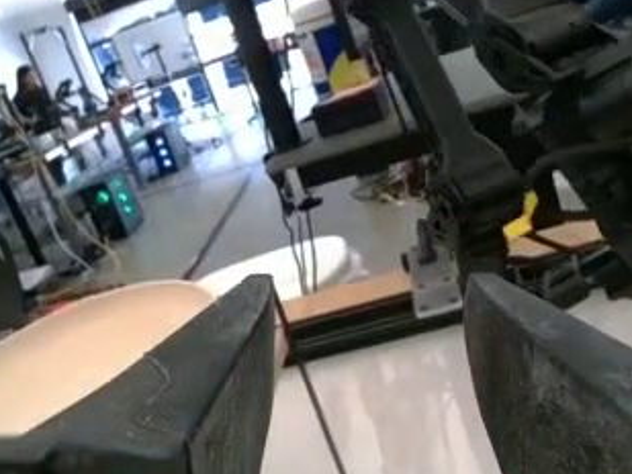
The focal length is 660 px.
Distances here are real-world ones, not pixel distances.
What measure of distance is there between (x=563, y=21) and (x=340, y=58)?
2.315 ft

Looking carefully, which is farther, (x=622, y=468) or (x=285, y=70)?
(x=285, y=70)

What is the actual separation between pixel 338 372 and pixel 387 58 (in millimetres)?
329

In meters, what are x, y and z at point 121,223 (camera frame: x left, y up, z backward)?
(1.336, 0.096, -4.544)

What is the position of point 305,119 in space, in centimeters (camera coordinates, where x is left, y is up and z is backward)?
(1.8, 20.7, -115.2)

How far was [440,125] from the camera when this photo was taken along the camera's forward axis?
2.125 ft

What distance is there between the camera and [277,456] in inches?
22.94

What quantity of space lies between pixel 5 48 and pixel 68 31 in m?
0.49

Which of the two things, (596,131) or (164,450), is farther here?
(596,131)

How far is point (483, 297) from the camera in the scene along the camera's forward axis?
0.316 ft

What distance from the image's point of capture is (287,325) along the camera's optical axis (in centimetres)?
77.7

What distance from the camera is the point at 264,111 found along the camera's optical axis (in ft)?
3.46

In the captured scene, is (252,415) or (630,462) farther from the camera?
(252,415)

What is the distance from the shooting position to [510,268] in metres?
0.70

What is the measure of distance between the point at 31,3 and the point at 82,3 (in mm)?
392

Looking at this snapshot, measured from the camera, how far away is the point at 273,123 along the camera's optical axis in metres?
1.06

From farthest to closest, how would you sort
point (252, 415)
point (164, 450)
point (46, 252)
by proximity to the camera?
1. point (46, 252)
2. point (252, 415)
3. point (164, 450)

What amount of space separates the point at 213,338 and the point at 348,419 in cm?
54.4

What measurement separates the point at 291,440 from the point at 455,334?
198 mm

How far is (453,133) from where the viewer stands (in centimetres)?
64.5

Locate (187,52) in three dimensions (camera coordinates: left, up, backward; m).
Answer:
(1.013, 1.455, -5.118)

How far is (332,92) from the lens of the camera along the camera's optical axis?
1.17 meters

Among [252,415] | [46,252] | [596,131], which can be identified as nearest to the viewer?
[252,415]
